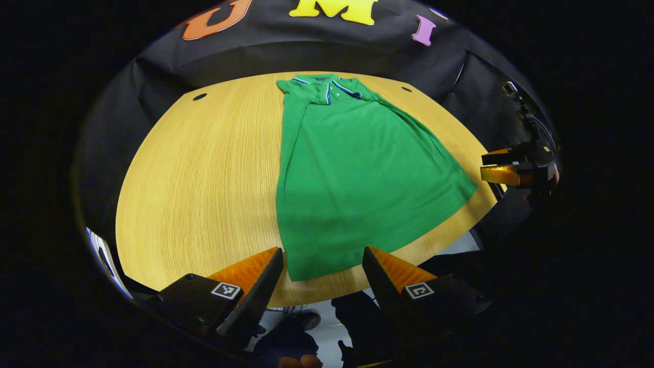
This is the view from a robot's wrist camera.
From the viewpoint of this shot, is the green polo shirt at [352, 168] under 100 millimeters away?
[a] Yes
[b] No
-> [b]
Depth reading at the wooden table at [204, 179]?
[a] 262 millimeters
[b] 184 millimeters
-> [b]
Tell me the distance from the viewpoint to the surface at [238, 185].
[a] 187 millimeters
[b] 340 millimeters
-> [a]
